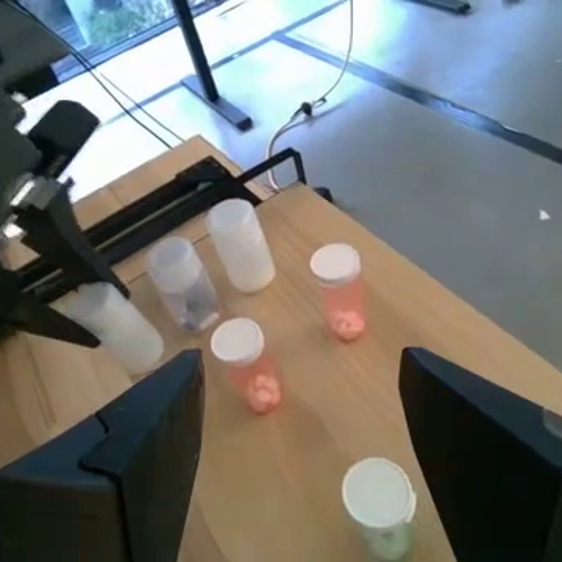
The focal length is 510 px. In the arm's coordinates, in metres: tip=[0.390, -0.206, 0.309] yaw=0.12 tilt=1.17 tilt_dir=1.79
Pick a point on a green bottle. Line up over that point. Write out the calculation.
Green bottle: at (380, 503)
Where the gripper would land: (365, 537)
Error right in the picture ≈ 0.007 m
Error up in the picture ≈ 0.011 m
Picture right, in the arm's axes = (cos(yaw), sin(yaw)) = (cos(0.12), sin(0.12)) = (0.993, 0.120)
Picture up, in the arm's axes = (-sin(yaw), cos(yaw)) = (-0.120, 0.993)
Move = error right * picture right + error up * picture up = 0.007 * (0.993, 0.120) + 0.011 * (-0.120, 0.993) = (0.006, 0.012) m
Goal = tip + move = (0.390, -0.206) + (0.006, 0.012) = (0.396, -0.194) m
Length of the move = sqrt(0.006^2 + 0.012^2) = 0.013 m
Lined up already (within 0.02 m)? 0.013 < 0.02, so yes
